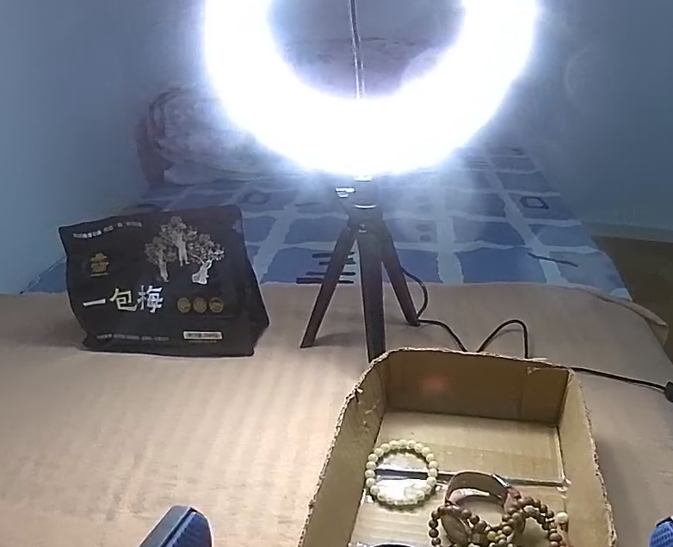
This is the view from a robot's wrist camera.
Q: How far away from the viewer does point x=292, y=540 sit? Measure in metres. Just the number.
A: 0.344
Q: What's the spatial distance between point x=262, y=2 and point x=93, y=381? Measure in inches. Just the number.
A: 16.8
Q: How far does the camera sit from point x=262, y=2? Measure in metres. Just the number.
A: 0.426
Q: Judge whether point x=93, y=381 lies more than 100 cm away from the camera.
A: no
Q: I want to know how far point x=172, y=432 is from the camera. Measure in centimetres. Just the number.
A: 46.4
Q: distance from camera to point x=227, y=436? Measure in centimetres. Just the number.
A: 45.4
